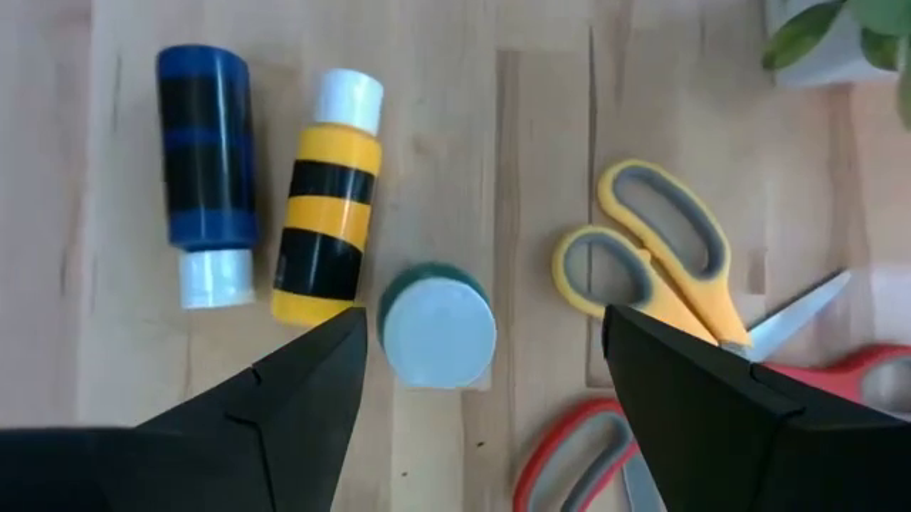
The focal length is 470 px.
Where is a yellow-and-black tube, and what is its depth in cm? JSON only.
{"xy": [329, 214], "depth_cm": 17.4}
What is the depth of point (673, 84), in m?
0.220
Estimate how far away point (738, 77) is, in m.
0.222
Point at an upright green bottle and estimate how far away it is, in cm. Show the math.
Location: (437, 327)
Edges: (377, 325), (494, 325)
Size in the image = 494 - 377 = 117 px
Physical size ≈ 2.8 cm
Depth = focal length · physical size / size in the image = 470 · 2.8 / 117 = 11.2 cm
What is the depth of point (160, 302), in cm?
19.9
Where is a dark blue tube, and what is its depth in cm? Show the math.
Location: (208, 169)
Edges: (201, 45), (217, 306)
Size in the image = √((217 - 201)² + (306 - 45)²) = 261 px
Physical size ≈ 9.8 cm
Depth = focal length · physical size / size in the image = 470 · 9.8 / 261 = 17.6 cm
